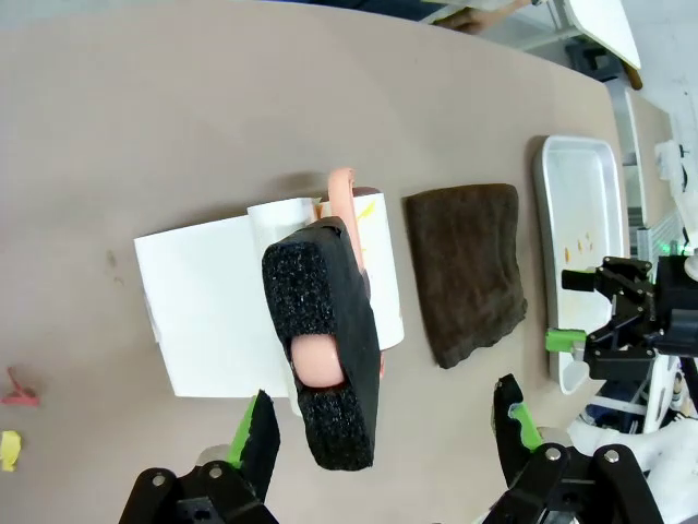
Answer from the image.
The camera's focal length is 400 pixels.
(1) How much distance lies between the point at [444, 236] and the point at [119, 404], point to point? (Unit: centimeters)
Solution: Somewhere around 29.1 cm.
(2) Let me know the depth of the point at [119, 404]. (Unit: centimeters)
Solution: 20.9 cm.
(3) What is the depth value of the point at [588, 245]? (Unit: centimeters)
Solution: It's about 56.1 cm away.
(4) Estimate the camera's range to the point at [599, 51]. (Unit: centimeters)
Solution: Somewhere near 247.1 cm.
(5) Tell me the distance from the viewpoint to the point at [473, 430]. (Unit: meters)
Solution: Somewhere near 0.410 m.
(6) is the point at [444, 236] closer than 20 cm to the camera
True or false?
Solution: False.
